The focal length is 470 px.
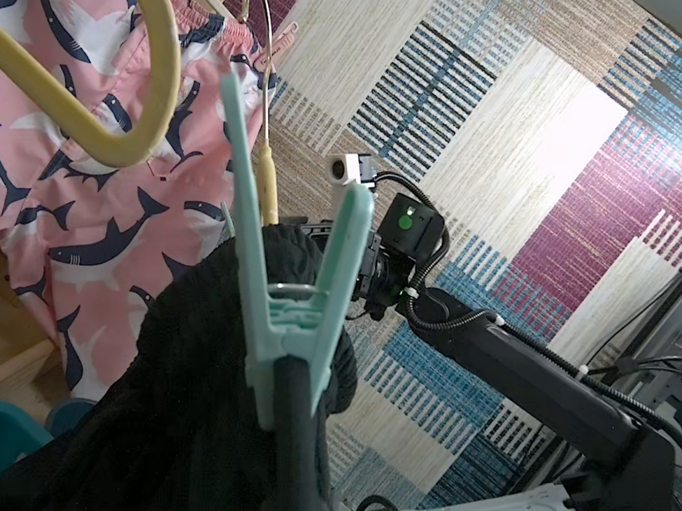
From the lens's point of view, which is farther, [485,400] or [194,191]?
[485,400]

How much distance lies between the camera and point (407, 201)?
57.8 centimetres

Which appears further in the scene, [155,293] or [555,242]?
[555,242]

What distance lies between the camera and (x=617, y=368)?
2.648ft

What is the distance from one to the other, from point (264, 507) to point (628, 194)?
87.2 centimetres

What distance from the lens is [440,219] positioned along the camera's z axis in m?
0.566

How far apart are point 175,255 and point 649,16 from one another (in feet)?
2.643

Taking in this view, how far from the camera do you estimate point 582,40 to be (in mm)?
769

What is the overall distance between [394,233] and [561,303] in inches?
15.70

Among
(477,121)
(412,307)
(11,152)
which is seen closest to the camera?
(11,152)

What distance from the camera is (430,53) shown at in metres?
0.772

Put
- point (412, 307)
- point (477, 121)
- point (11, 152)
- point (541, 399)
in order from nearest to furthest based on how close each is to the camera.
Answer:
point (11, 152) → point (541, 399) → point (412, 307) → point (477, 121)

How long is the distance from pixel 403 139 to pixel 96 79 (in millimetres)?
491

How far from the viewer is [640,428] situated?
19.68 inches

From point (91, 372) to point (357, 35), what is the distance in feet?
2.022

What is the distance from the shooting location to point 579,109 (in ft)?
2.564

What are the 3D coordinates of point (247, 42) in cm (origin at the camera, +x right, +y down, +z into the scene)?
(-10.9, -22.9, 51.6)

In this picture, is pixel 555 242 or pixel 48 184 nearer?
pixel 48 184

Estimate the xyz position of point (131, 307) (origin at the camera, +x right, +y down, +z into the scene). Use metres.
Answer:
(-0.221, 0.050, 0.482)

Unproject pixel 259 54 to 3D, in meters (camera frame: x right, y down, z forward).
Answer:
(-0.098, -0.221, 0.528)

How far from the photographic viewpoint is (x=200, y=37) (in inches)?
19.45

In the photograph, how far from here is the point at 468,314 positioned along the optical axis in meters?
0.542

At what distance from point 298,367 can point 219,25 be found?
1.612 ft
